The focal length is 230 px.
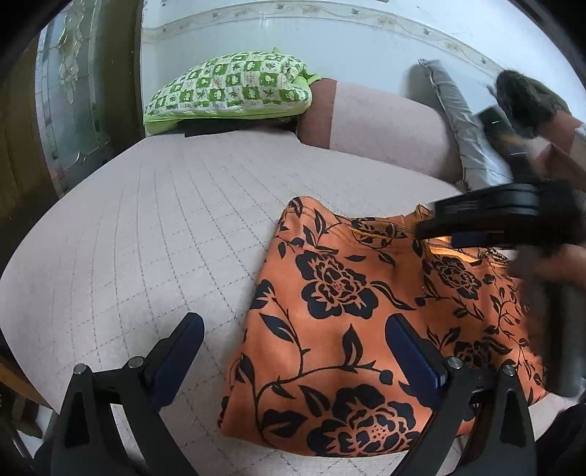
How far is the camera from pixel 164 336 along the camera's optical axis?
6.82 inches

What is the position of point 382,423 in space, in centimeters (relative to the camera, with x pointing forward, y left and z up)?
(10.4, -5.8, -11.2)

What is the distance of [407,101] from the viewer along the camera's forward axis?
541mm

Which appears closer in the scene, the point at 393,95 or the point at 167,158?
the point at 167,158

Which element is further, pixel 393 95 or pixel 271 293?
pixel 393 95

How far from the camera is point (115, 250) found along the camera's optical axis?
240 mm

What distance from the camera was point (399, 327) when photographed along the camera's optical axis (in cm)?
9.3

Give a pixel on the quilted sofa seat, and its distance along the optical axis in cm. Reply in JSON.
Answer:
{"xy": [147, 227], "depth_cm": 28.0}

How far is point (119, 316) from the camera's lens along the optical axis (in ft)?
0.579

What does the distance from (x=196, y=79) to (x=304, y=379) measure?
709 mm

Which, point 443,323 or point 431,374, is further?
point 443,323

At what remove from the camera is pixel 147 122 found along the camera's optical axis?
52.4 centimetres

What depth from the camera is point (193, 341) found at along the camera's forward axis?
9.6cm

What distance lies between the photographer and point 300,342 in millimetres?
146

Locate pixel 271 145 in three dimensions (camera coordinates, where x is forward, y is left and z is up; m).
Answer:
(0.559, 0.055, 0.281)

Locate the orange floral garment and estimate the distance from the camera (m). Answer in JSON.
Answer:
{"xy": [352, 315], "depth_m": 0.168}

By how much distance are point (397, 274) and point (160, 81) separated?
47.97 inches

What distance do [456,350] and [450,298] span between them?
0.068m

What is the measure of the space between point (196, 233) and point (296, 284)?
0.562ft
